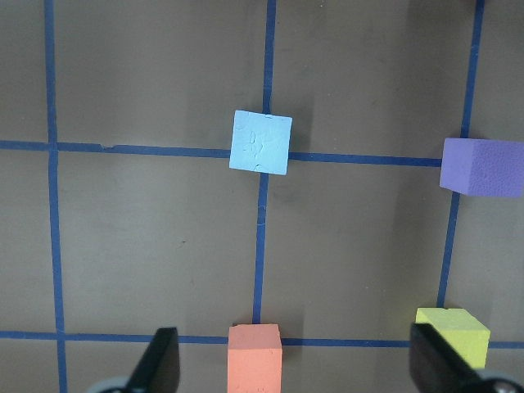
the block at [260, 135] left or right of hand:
Left.
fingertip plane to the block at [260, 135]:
24.1 cm.
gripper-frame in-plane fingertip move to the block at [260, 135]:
1.6 cm to the left, 9.4 cm up.
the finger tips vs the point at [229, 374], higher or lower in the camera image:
Higher.
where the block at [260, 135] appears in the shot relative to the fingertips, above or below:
Above.
